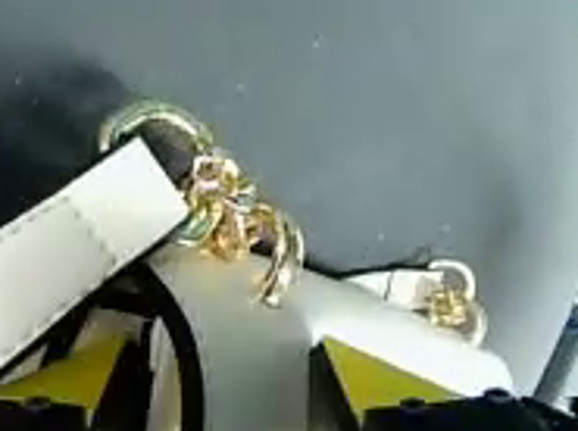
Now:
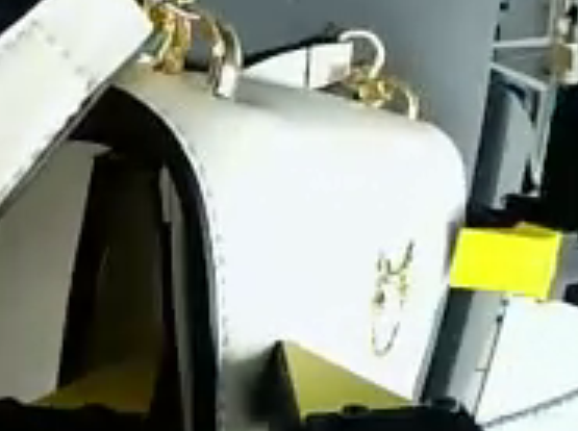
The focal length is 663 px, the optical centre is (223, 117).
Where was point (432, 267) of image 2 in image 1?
out of view
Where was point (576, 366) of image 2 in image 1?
out of view
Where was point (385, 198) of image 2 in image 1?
out of view
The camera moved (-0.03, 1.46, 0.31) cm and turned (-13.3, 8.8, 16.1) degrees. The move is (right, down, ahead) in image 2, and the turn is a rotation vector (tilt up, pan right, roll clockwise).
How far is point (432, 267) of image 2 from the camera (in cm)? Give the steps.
In image 1: out of view, so can't triangulate
Estimated depth ≈ 22.4 cm
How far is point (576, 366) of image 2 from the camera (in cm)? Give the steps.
In image 1: out of view, so can't triangulate
Estimated depth ≈ 382.0 cm
